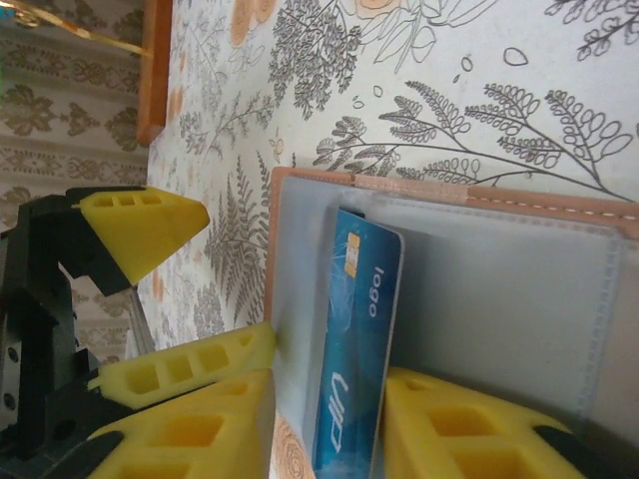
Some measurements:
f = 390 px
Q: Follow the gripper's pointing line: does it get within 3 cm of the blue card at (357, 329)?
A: Yes
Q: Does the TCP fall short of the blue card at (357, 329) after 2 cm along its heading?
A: No
